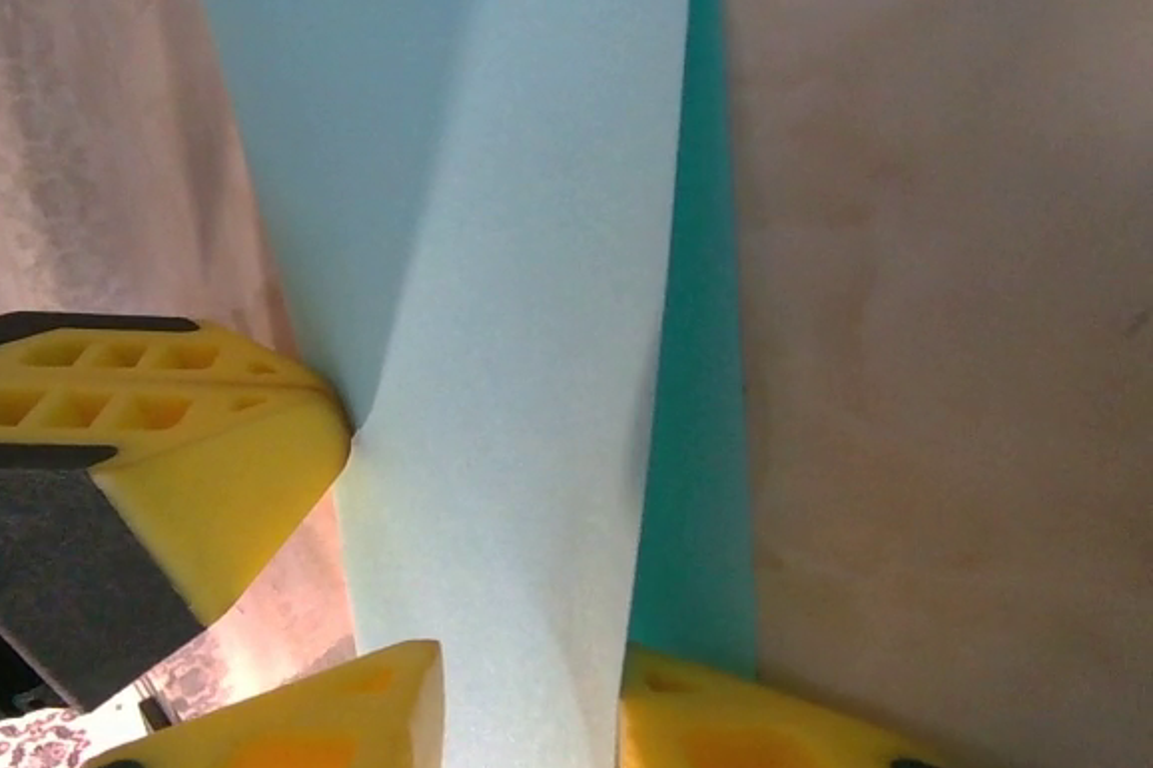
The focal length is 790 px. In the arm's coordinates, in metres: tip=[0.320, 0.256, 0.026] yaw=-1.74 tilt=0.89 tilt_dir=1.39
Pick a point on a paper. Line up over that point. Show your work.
Paper: pixel (455, 70)
Going straight down, the gripper lands at: (604, 627)
Gap right in the image ≈ -0.028 m
Gap up in the image ≈ 0.066 m
Image right, in the arm's axes = (cos(yaw), sin(yaw)) = (cos(-1.74), sin(-1.74)) = (-0.168, -0.986)
Image up, in the arm's axes = (-sin(yaw), cos(yaw)) = (0.986, -0.168)
Move = gap right * image right + gap up * image up = -0.028 * (-0.168, -0.986) + 0.066 * (0.986, -0.168) = (0.070, 0.017) m
New position = tip + move = (0.320, 0.256) + (0.070, 0.017) = (0.390, 0.273) m
Length of the move = sqrt(0.070^2 + 0.017^2) = 0.072 m
Already lined up (within 0.02 m)? 0.072 >= 0.02, so no
